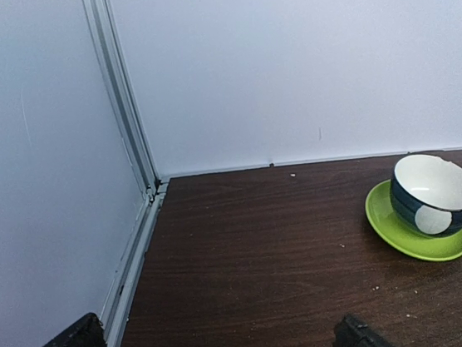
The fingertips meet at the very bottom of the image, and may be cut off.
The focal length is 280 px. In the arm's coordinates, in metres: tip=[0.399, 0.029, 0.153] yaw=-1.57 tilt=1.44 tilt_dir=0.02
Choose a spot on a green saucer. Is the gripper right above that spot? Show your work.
Green saucer: at (430, 249)
Spot straight below the gripper: below the image
Offset right in the image ≈ 0.215 m
Offset up in the image ≈ 0.124 m
Image right, in the arm's axes = (cos(yaw), sin(yaw)) = (cos(-1.57), sin(-1.57)) = (0.001, -1.000)
Image up, in the arm's axes = (-sin(yaw), cos(yaw)) = (1.000, 0.001)
Move = offset right × image right + offset up × image up = 0.215 × (0.001, -1.000) + 0.124 × (1.000, 0.001) = (0.124, -0.215) m
Target = tip + move = (0.399, 0.029) + (0.124, -0.215) = (0.523, -0.186) m
Distance to move = √(0.124² + (-0.215)²) = 0.248 m
Lined up (within 0.02 m)? 0.248 ≥ 0.02, so no
